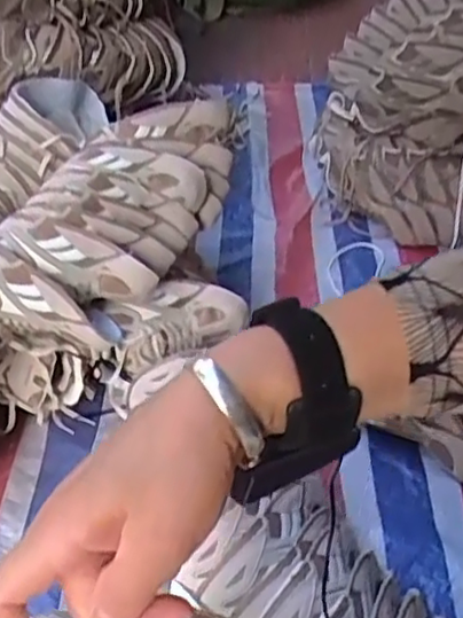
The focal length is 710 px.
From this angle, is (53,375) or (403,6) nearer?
(53,375)

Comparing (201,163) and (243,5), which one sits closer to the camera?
(201,163)

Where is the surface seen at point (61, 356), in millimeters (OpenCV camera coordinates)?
(-249, 69, 1031)

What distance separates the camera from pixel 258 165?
1705mm

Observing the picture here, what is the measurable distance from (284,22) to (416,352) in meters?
2.071

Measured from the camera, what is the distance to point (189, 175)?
1.101 m

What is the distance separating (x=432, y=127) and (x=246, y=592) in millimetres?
853

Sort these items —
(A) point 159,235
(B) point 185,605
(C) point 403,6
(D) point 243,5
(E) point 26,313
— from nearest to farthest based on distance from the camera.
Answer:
(B) point 185,605, (E) point 26,313, (A) point 159,235, (C) point 403,6, (D) point 243,5

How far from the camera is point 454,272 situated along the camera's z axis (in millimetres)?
312

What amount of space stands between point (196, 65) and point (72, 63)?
1395 millimetres

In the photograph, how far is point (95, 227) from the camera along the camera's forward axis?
98.1cm

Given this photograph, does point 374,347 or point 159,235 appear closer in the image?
point 374,347

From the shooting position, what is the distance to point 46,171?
1134 millimetres

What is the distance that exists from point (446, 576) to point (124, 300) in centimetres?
56.5

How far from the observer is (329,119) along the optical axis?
1520 mm

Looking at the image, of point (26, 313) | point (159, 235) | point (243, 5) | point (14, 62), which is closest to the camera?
point (26, 313)

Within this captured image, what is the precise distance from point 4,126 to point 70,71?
10.84 inches

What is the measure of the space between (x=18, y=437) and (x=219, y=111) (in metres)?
0.599

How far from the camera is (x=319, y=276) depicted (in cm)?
132.9

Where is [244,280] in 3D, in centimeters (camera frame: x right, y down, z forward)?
(2.5, -5.4, 137.5)

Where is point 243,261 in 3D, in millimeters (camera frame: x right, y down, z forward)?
(23, -89, 1377)

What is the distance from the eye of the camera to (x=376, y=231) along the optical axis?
1.414m

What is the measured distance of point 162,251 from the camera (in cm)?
104.6
